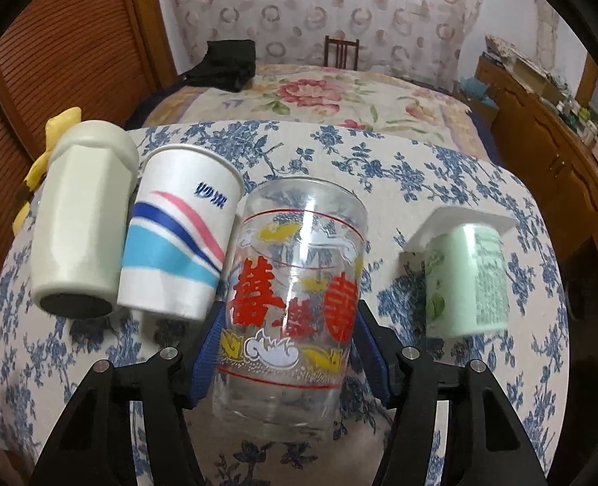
1. Locate a green yogurt pot and estimate the distance from the camera (metres).
column 467, row 280, 0.095 m
2. From where this photo was taken, how far away is point column 306, row 257 (metres)? Use a full sentence.
The camera sees point column 306, row 257 at a depth of 0.090 m.
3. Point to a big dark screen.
I can't find the big dark screen in this picture.
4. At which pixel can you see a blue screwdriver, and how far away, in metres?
I don't see a blue screwdriver.
5. Do you have the floral table in sight? Write 1 for yes and 0 for no.
1
6. Where in the image do you see a paper cup, and how far from the camera (in metres)?
column 180, row 249, 0.100 m
7. What's the straight distance from point column 373, row 321 over to point column 427, row 70 (metres)? Use a full sentence.
Between point column 373, row 321 and point column 427, row 70, the distance is 2.006 m.
